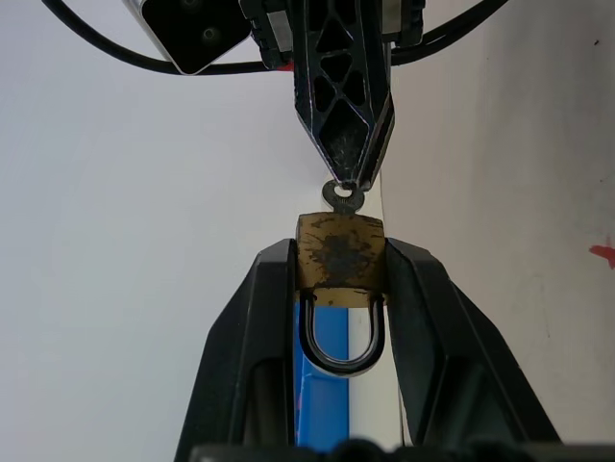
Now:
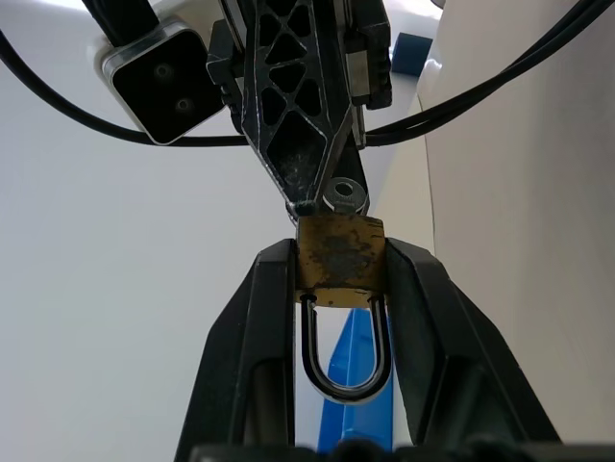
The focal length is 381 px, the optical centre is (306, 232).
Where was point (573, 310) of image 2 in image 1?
[496, 228]
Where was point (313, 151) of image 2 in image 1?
moved
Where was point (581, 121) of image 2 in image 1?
[507, 46]
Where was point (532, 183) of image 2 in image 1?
[464, 113]
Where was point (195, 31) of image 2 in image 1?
out of view
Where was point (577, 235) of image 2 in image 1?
[501, 157]
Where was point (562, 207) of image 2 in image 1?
[489, 133]
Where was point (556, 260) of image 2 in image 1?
[484, 184]
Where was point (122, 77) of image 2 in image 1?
moved
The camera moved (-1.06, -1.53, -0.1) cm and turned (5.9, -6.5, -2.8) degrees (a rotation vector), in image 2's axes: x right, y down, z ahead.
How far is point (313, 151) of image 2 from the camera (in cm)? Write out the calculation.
Match in image 1: it moved, so can't triangulate
Depth by eye ≈ 9.6 cm
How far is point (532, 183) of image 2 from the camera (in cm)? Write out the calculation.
Match in image 1: (464, 113)
Lens distortion: small
With the camera's turn undone = (464, 113) rotated by (-5.9, 6.5, 2.8) degrees = (517, 159)
Shift in y = 159 - 183 = -24 px
Pixels from centre = 159 - 232 = -73 px
Depth = (focal length * move down - pixels from centre * move ahead) / shift = (381 * (-1.53) - (-73) * (-0.1)) / (-24) = (-582.93 - 7.3) / (-24) = -590.23 / (-24) = 24.6 cm
